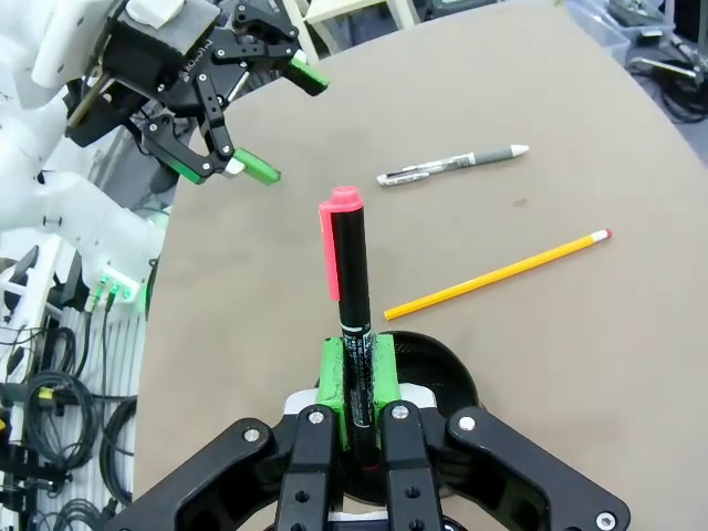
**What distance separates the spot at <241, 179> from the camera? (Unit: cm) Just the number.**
47.2

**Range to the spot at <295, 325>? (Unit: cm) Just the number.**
33.6

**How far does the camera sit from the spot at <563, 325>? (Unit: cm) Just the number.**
25.1

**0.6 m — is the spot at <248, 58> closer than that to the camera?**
Yes.

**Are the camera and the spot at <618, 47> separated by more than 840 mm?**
Yes.

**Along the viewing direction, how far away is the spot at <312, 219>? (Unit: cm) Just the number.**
38.9

